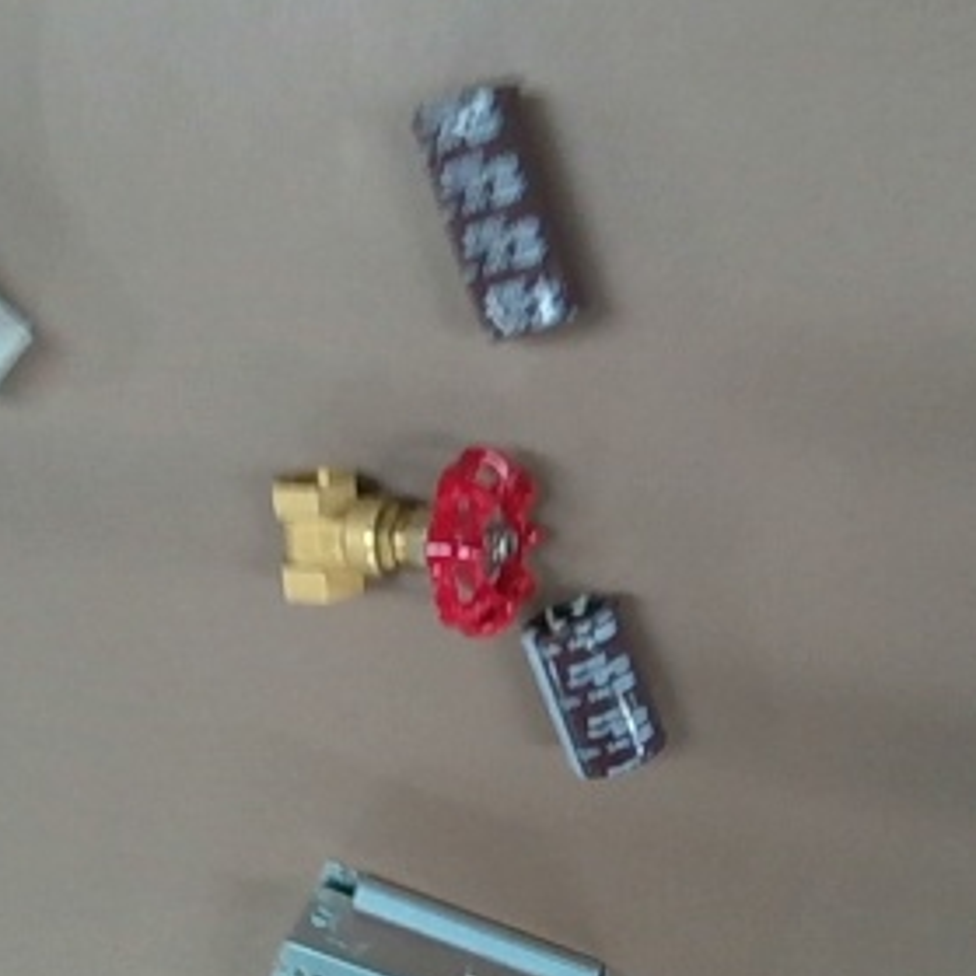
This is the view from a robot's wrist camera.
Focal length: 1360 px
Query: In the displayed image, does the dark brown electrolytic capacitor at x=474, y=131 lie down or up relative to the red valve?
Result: up
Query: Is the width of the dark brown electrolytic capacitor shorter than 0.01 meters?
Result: nope
